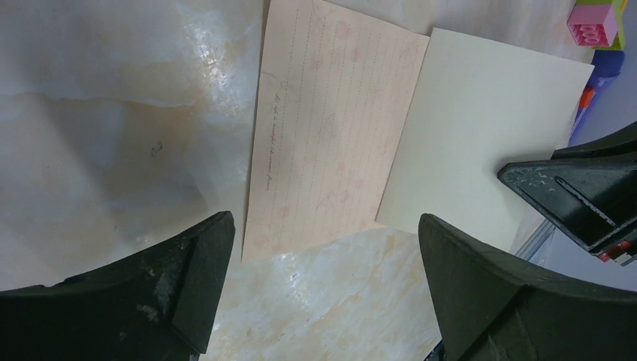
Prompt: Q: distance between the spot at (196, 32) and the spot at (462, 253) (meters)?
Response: 0.126 m

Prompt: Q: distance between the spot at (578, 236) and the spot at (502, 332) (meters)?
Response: 0.203 m

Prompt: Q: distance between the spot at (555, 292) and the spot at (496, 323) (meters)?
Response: 0.024 m

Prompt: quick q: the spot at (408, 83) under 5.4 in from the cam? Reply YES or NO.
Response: NO

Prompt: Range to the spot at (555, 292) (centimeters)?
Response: 6.2 cm

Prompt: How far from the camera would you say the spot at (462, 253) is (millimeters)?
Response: 100 mm

